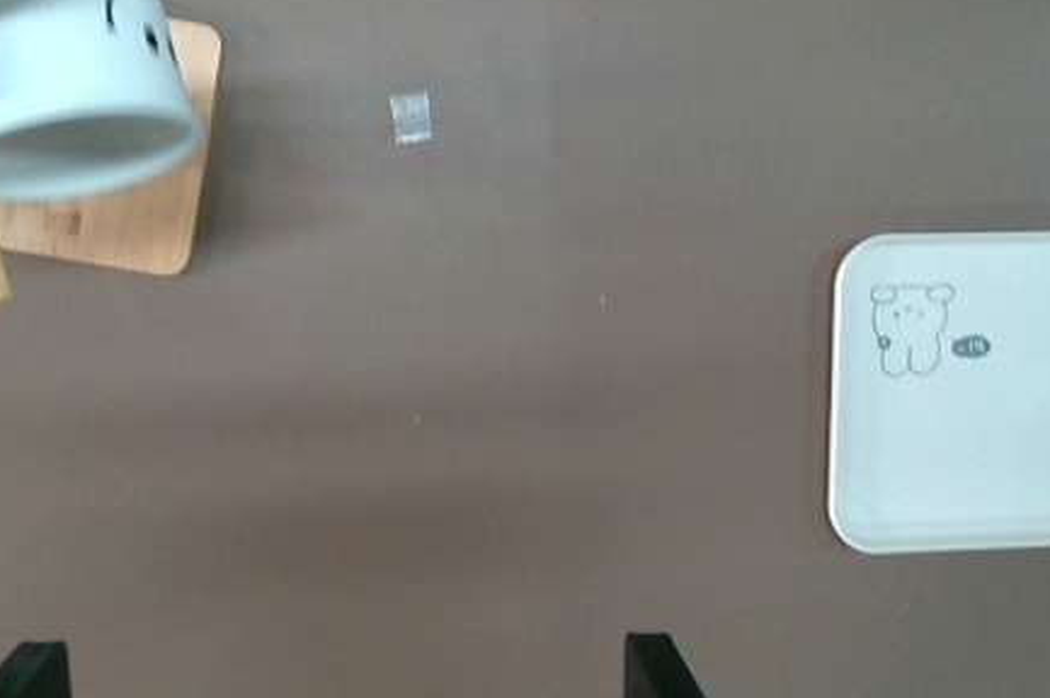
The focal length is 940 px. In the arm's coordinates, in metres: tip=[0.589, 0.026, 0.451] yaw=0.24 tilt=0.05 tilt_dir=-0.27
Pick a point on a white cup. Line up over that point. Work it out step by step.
White cup: at (78, 32)
Where the gripper would land: (367, 321)
Gap right in the image ~ -0.091 m
Gap up in the image ~ 0.138 m
Image right, in the arm's axes = (cos(yaw), sin(yaw)) = (cos(0.24), sin(0.24)) = (0.971, 0.238)
Image up, in the arm's axes = (-sin(yaw), cos(yaw)) = (-0.238, 0.971)
Move = gap right * image right + gap up * image up = -0.091 * (0.971, 0.238) + 0.138 * (-0.238, 0.971) = (-0.121, 0.112) m
Goal = tip + move = (0.589, 0.026) + (-0.121, 0.112) = (0.468, 0.138) m
Distance to move = sqrt((-0.121)**2 + 0.112**2) = 0.165 m
Lined up before the move (within 0.02 m)? 0.165 >= 0.02, so no
